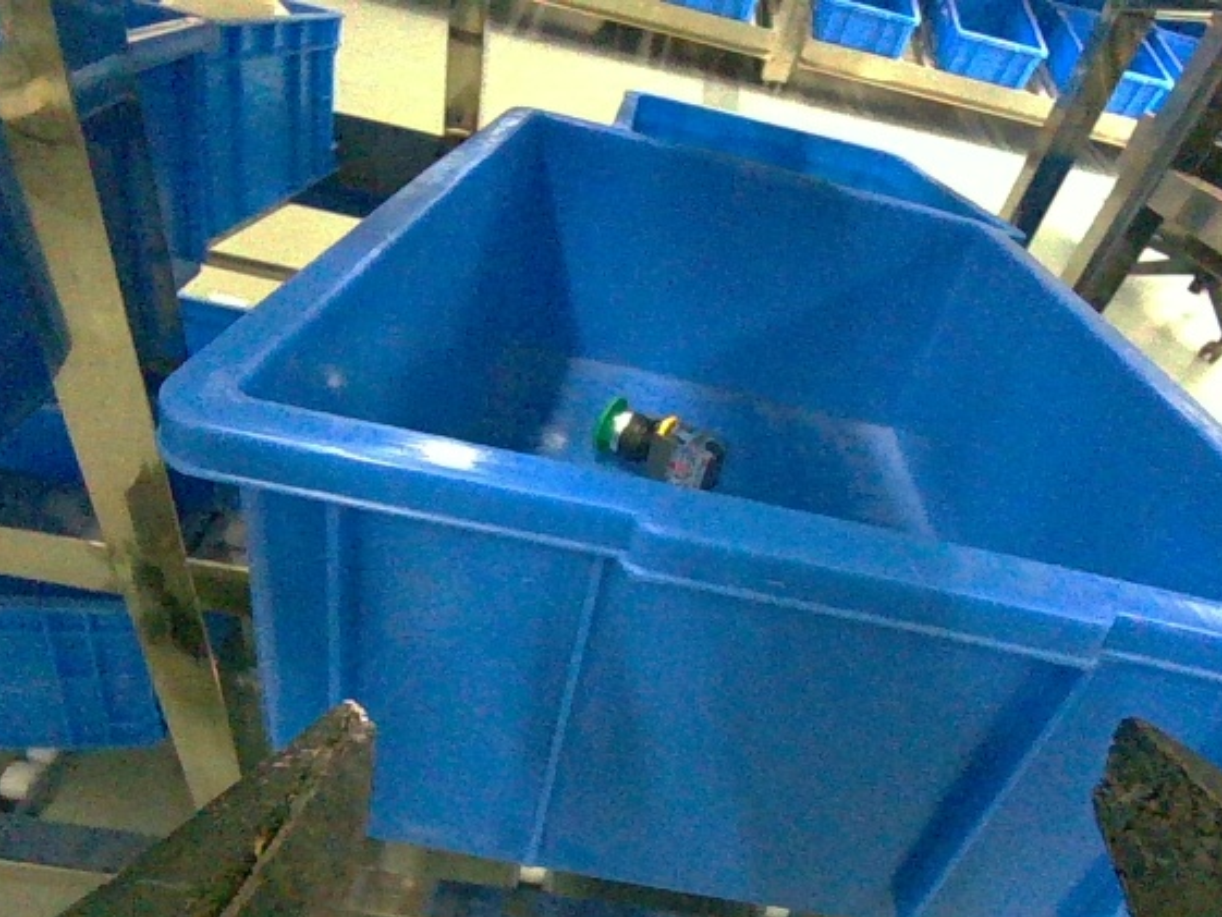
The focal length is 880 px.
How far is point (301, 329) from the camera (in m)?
0.242
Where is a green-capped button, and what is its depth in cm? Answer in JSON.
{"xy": [656, 443], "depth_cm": 52.6}
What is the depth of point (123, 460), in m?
0.376
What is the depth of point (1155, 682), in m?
0.240
